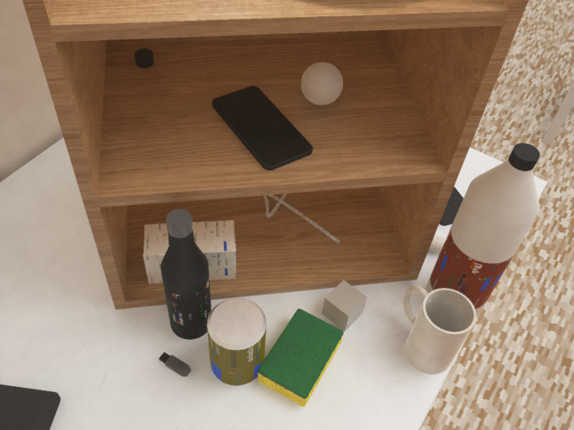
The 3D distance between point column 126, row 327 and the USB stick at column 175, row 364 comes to 0.097 m.
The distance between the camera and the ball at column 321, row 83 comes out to 0.780 m.
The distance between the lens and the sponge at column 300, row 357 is 0.805 m.
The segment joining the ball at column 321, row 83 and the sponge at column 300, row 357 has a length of 0.364 m.
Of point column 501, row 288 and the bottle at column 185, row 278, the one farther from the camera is point column 501, row 288.
